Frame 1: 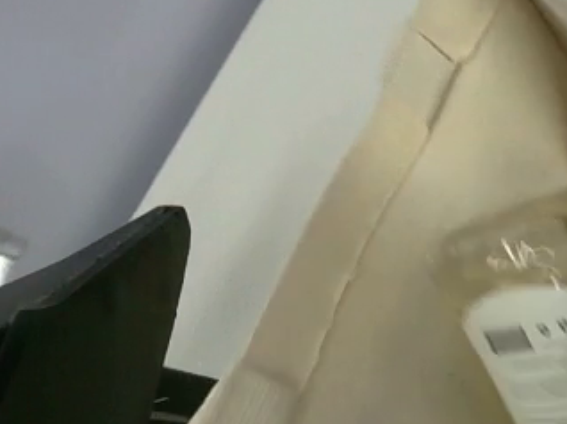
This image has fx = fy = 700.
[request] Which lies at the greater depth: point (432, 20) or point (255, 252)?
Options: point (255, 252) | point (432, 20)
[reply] point (255, 252)
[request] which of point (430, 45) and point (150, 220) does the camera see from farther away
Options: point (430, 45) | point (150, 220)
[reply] point (430, 45)
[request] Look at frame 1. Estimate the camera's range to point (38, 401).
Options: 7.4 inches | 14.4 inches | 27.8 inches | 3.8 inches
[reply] 3.8 inches
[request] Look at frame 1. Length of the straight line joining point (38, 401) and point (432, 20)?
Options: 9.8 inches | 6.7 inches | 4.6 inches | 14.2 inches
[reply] 6.7 inches
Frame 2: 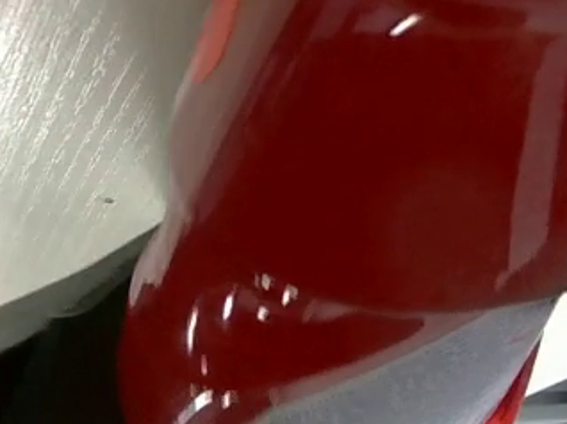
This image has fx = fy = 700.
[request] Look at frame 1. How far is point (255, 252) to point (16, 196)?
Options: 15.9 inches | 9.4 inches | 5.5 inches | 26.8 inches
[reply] 9.4 inches
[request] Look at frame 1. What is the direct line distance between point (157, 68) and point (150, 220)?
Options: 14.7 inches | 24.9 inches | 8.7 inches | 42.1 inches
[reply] 24.9 inches
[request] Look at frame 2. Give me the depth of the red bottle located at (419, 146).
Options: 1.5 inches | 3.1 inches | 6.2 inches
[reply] 3.1 inches
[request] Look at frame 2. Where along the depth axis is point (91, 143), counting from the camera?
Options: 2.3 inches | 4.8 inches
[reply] 4.8 inches
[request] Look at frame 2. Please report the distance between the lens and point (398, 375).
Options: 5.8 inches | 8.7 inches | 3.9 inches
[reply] 3.9 inches
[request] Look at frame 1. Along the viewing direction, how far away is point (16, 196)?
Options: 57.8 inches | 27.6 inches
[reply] 27.6 inches
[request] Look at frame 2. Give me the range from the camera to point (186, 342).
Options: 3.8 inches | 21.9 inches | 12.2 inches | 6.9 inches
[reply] 3.8 inches
